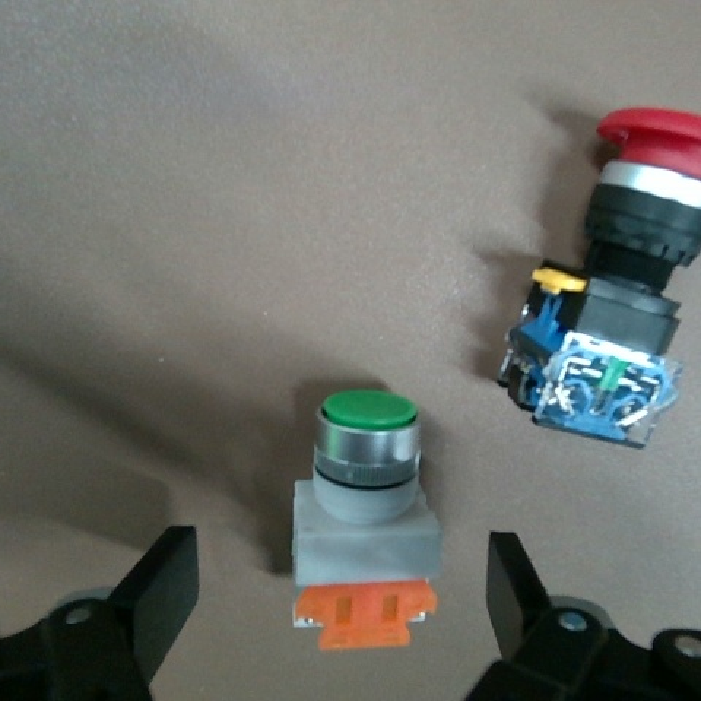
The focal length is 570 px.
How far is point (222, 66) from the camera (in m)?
0.131
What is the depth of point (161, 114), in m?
0.132
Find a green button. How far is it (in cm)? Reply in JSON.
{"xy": [368, 409], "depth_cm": 14.0}
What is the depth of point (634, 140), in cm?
13.0
